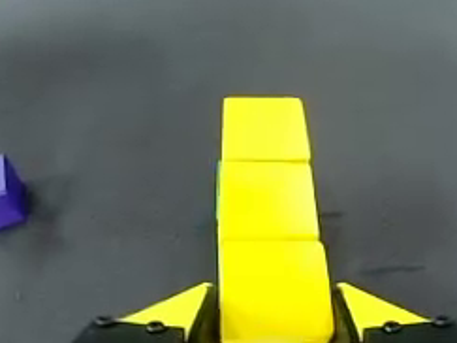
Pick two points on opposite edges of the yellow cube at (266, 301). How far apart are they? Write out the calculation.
Actual size ~ 3.0 cm
Edges: (220, 301), (330, 301)
Size in pixels = 330 - 220 = 110 px
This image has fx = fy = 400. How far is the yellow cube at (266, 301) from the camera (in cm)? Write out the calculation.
Depth = focal length * actual size / size in pixels = 400 * 3.0 / 110 = 10.9 cm
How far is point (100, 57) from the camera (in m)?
0.30
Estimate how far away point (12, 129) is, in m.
0.24
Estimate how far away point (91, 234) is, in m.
0.20
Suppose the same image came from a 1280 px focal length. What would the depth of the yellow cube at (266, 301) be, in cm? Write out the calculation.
Depth = focal length * actual size / size in pixels = 1280 * 3.0 / 110 = 34.9 cm
